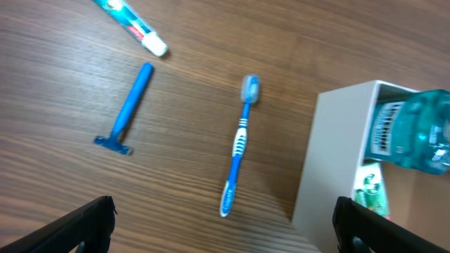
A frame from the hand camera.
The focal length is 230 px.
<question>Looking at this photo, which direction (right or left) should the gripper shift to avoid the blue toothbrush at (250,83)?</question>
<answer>Left</answer>
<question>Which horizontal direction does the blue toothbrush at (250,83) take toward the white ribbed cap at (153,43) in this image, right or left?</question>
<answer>Left</answer>
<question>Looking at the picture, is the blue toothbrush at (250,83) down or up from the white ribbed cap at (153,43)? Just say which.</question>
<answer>Down</answer>
